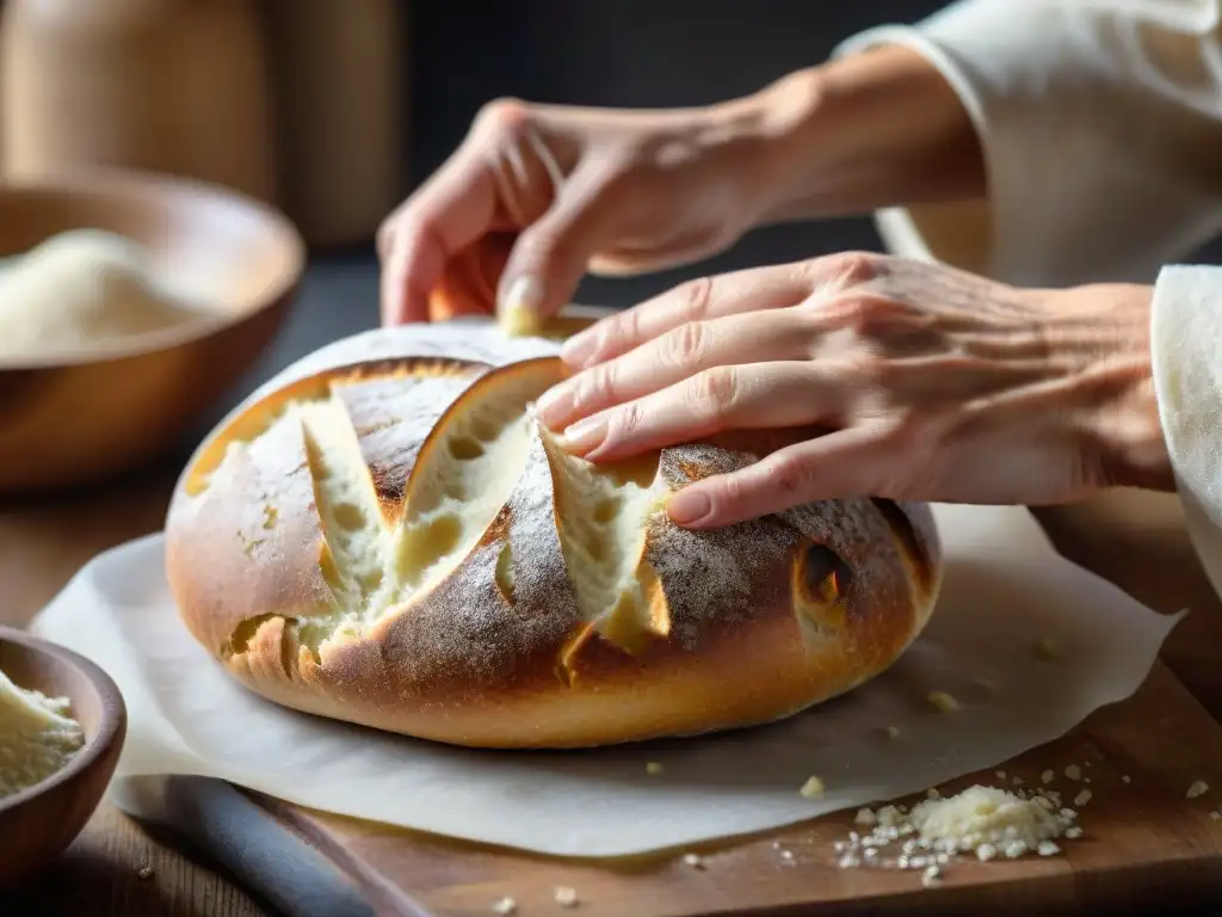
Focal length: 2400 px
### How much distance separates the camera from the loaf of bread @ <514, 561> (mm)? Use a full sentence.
Relative to the camera, the loaf of bread @ <514, 561> sits at a depth of 669mm.

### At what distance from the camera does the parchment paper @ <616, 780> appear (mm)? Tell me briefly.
The depth of the parchment paper @ <616, 780> is 671mm.

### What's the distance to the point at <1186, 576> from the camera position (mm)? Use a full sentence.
The point at <1186, 576> has a depth from the camera of 813mm.

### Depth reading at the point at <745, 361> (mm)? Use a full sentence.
The distance between the lens and the point at <745, 361> is 701mm.

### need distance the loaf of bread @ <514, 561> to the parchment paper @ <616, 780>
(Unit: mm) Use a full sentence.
The actual distance between the loaf of bread @ <514, 561> and the parchment paper @ <616, 780> is close to 68mm.

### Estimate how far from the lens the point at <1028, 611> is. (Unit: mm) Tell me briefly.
Measured from the camera, the point at <1028, 611> is 767mm away.

